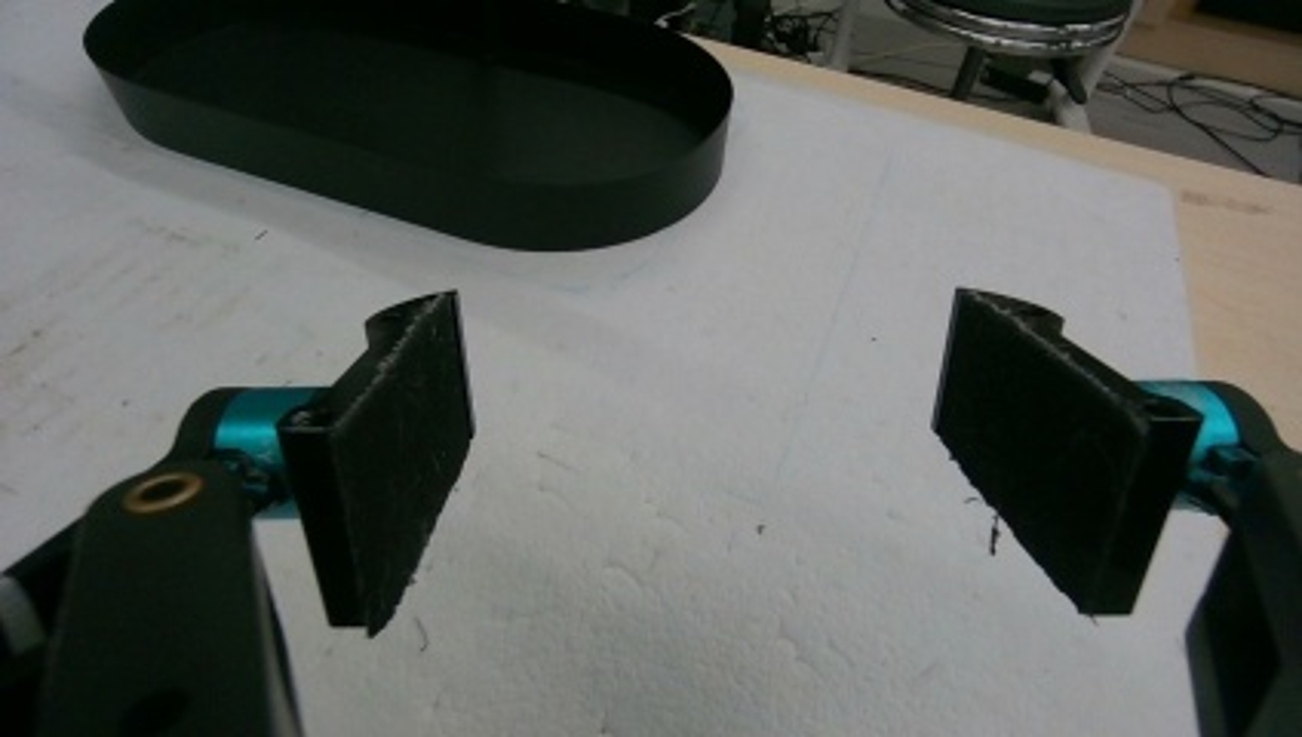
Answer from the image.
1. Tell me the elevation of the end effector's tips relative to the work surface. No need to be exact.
7 cm.
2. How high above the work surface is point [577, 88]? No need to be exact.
0 cm.
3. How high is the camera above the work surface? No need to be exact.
16 cm.
